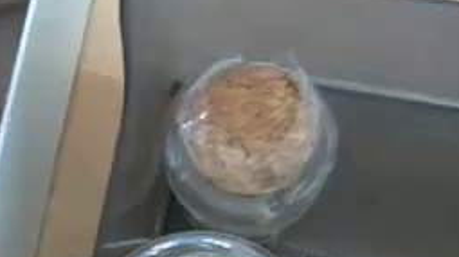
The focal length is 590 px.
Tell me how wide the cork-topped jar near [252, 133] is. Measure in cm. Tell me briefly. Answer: That'd be about 3.7 cm.
